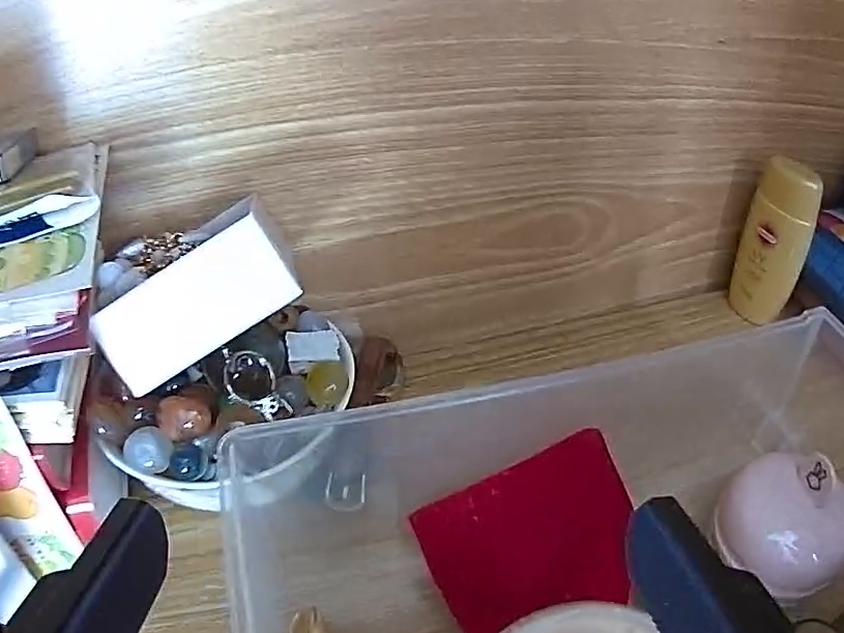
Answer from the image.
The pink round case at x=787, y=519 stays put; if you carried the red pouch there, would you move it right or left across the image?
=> right
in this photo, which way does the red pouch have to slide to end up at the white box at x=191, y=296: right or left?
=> left
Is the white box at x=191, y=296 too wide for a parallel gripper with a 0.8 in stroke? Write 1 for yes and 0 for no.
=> 1
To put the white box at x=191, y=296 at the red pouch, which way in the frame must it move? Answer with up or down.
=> down
